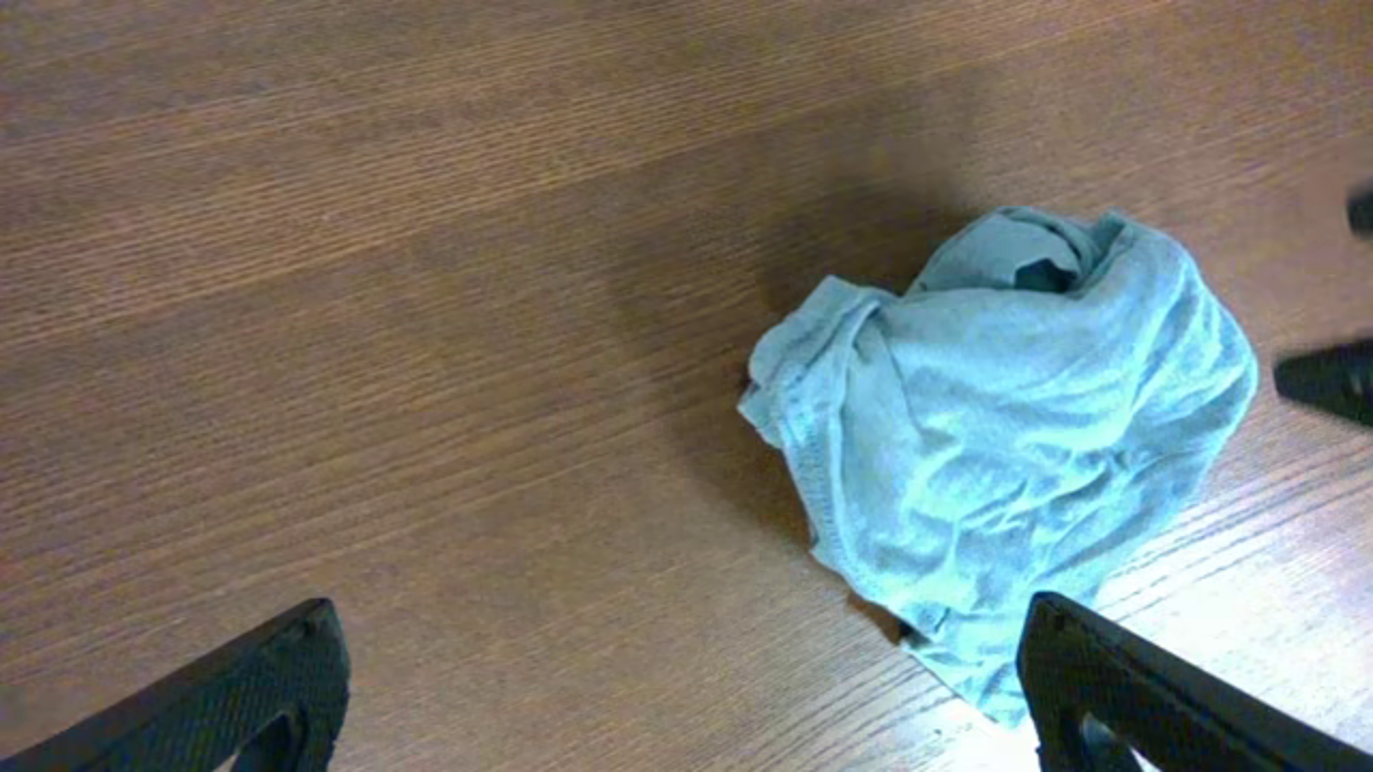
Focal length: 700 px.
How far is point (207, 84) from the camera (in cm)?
24.5
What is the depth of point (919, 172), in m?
0.31
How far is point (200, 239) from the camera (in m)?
0.24
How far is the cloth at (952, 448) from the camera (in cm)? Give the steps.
Real span ≈ 16.0 cm
Edge pixels: (851, 583), (1125, 218)
Span in pixels = sqrt((1125 - 851)^2 + (583 - 218)^2) = 456 px
Distance = focal length * real span / span in pixels = 700 * 16.0 / 456 = 24.6 cm
